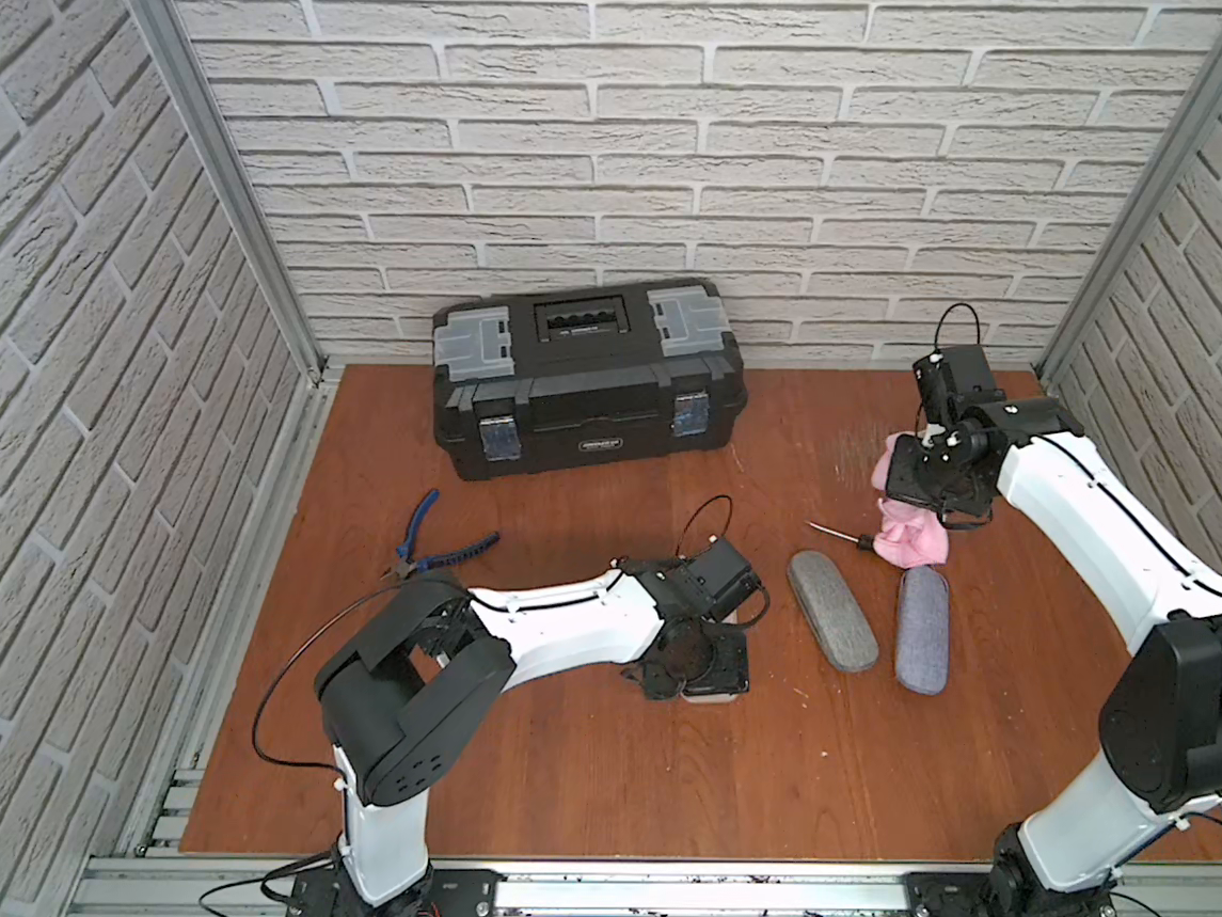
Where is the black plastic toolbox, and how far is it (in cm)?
(581, 377), 97.4 cm
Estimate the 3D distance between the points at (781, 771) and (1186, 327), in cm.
73.6
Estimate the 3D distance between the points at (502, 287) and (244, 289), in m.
0.353
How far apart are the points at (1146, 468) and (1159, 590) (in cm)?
65.7
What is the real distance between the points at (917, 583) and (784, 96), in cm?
61.5
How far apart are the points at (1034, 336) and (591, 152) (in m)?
0.758
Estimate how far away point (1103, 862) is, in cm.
59.0
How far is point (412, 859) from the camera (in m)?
0.630
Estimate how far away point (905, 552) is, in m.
0.879
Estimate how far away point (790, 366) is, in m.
1.239
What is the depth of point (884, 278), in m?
1.149
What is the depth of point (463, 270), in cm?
113.9
